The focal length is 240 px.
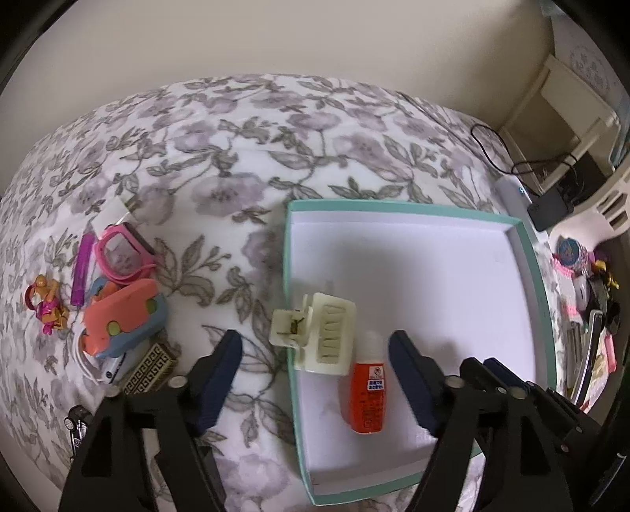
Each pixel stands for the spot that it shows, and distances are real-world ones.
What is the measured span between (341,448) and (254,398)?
77 mm

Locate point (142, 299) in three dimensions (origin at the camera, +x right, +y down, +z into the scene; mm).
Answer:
(-127, 21, 145)

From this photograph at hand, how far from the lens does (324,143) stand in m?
0.25

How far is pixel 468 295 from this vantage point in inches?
7.93

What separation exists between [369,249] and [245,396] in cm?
15.6

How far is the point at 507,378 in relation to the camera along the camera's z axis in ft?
0.40

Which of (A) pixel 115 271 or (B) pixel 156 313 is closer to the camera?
(B) pixel 156 313

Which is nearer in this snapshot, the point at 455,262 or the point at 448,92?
the point at 455,262

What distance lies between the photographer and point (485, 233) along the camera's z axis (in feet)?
0.77

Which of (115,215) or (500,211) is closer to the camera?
(115,215)

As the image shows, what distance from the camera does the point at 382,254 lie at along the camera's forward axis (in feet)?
0.67

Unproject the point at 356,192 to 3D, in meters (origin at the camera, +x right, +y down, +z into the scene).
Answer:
(0.042, -0.077, 0.230)

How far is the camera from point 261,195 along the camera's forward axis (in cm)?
21.6

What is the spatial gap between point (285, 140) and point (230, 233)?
132 millimetres

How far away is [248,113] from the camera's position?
0.861 feet

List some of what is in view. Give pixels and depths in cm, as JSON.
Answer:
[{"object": "cream hair clip", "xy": [315, 334], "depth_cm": 14.4}, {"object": "orange bottle", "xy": [368, 397], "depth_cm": 14.3}]

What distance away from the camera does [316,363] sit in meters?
0.14

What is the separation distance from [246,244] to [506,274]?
0.939ft
